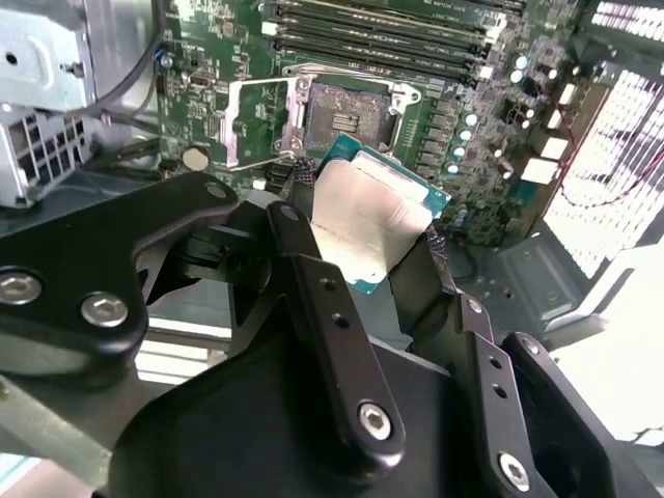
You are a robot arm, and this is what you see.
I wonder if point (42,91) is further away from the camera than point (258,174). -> no
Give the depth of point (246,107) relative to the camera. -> about 31.1 cm
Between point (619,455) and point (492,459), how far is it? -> about 3.9 cm
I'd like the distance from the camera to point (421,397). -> about 8.1 cm
